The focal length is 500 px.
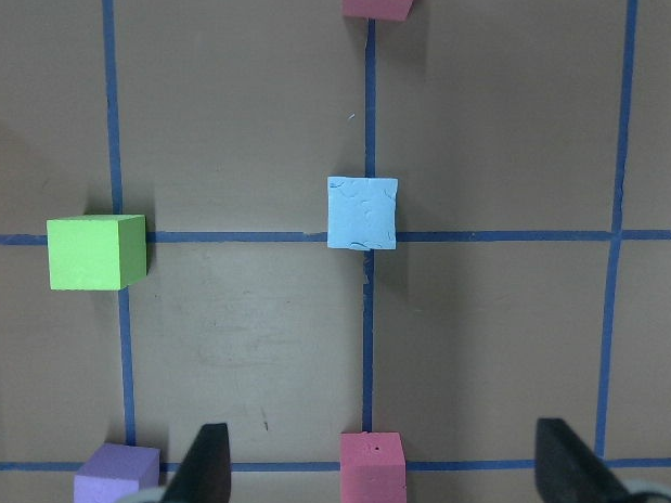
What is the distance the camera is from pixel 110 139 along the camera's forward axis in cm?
47.6

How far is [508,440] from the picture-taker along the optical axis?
1.691 ft

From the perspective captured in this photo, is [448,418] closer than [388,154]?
No

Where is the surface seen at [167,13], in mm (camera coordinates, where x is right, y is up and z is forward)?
(-154, 218, 461)

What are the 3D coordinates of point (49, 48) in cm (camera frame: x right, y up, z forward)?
(-26.4, 18.8, 46.5)

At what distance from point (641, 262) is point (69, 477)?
0.617m

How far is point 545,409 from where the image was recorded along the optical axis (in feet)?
1.677

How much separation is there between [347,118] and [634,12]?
0.283 metres

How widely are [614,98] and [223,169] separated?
14.76 inches

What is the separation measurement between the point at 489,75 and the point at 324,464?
1.368 feet

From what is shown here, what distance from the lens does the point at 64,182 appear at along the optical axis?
1.577ft

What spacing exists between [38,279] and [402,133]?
1.247 ft

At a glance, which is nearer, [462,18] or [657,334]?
[462,18]

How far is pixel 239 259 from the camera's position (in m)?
0.491

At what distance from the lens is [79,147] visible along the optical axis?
0.477 m

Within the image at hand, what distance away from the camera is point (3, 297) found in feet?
1.625

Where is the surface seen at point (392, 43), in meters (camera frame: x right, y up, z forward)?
(0.053, 0.192, 0.465)

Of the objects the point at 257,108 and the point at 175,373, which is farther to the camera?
the point at 175,373

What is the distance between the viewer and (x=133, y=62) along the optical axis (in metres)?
0.467

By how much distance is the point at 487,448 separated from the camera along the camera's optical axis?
0.516 meters

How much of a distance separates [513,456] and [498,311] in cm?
15.6
